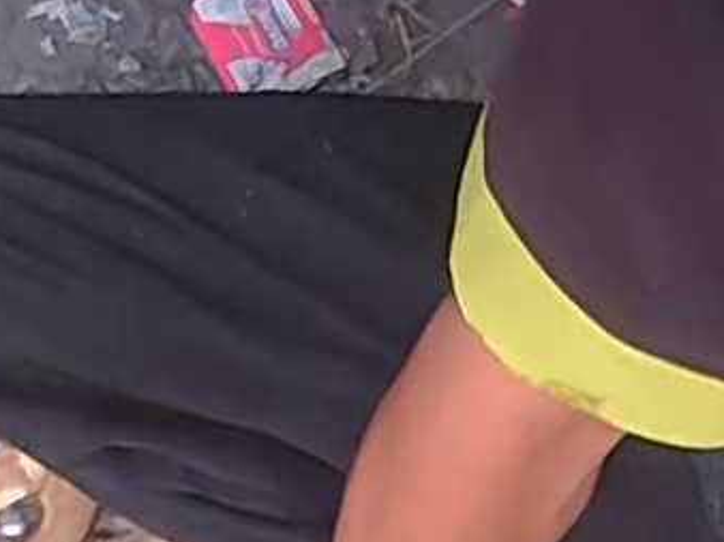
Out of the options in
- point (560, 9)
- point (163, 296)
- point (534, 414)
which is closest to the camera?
point (560, 9)

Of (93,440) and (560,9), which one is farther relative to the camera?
(93,440)

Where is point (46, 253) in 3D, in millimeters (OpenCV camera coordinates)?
(-109, -6, 437)

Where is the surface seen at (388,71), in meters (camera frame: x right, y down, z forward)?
(0.017, -0.130, 0.833)

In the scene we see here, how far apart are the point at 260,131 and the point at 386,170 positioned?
0.049 m

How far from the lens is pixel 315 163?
1.463ft

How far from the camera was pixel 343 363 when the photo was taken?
1.474ft

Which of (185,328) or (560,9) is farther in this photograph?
(185,328)

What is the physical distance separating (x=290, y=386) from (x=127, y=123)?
11.1 cm

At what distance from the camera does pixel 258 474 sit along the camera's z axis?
0.481 meters

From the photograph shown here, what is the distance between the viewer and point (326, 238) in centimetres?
44.6

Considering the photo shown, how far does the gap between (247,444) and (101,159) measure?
4.52 inches

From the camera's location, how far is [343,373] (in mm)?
450

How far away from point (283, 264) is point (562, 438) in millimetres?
123

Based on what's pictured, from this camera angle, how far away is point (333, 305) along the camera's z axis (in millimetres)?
448

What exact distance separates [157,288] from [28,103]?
8.5cm

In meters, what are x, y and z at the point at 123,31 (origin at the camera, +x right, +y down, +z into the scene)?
(-0.160, -0.161, 0.855)

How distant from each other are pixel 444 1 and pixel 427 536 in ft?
1.738

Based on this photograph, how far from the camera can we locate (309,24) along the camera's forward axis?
0.848m

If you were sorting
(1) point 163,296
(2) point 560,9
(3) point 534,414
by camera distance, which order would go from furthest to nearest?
(1) point 163,296
(3) point 534,414
(2) point 560,9

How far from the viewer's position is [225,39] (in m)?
0.843

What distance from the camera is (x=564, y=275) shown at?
0.305m

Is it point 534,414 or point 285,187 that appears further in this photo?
point 285,187
